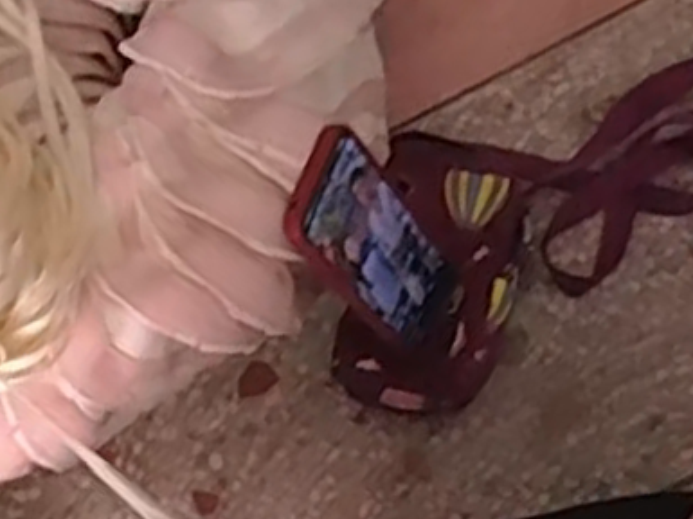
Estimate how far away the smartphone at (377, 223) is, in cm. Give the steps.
Edges: (306, 160), (438, 320)
True size parallel to the image plane ≈ 13.1 cm
Apparent size = √((438 − 306)² + (320 − 160)²) = 207 px
Focal length ≈ 1170 px
Distance = focal length × true size ÷ apparent size = 1170 × 13.1 ÷ 207 = 74.0 cm
